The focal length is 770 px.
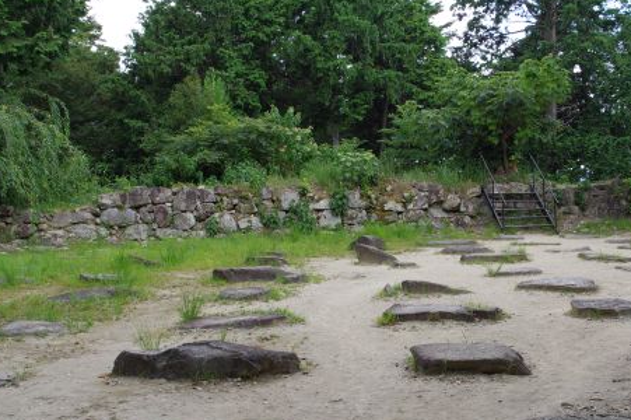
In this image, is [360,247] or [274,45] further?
[274,45]

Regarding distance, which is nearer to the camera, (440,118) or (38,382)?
(38,382)

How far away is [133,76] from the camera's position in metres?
25.1

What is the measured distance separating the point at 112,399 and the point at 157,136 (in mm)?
17587

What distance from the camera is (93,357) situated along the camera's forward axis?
531cm

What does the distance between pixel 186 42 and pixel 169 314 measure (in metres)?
19.7

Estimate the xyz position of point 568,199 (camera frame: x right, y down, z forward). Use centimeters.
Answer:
(609, -26, 1813)

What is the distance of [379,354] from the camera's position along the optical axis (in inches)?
197

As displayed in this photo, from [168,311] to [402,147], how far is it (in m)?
14.2

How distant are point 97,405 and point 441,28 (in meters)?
28.6

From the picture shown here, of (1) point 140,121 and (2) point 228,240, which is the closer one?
(2) point 228,240

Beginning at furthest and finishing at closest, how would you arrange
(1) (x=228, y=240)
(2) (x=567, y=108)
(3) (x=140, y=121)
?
(2) (x=567, y=108)
(3) (x=140, y=121)
(1) (x=228, y=240)

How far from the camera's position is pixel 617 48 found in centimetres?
2813

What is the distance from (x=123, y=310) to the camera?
23.5 feet

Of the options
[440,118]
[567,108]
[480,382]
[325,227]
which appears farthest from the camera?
[567,108]

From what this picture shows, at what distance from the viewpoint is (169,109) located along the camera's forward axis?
22.9 m

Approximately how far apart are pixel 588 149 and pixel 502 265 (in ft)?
63.7

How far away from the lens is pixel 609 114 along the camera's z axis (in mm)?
27752

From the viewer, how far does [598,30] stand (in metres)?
28.2

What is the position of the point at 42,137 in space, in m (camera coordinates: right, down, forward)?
(-4.66, -1.21, 13.83)

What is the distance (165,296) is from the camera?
7888 mm

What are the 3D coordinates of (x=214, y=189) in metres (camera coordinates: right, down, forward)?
(-1.93, -0.37, 15.21)

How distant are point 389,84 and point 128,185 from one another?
13880mm
